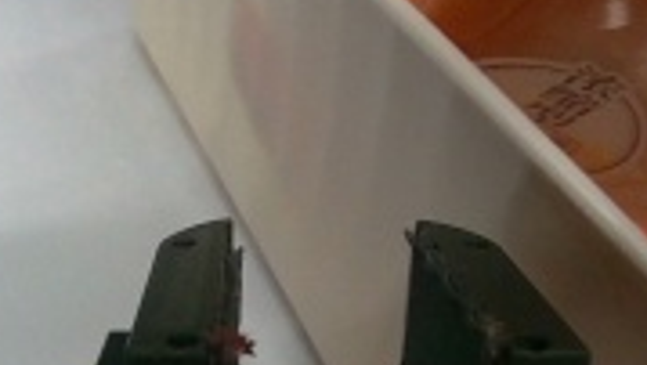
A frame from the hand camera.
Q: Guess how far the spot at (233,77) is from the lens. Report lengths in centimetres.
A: 18.4
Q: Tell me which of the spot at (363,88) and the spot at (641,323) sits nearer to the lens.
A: spot at (641,323)
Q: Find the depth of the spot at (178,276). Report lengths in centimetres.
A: 8.9
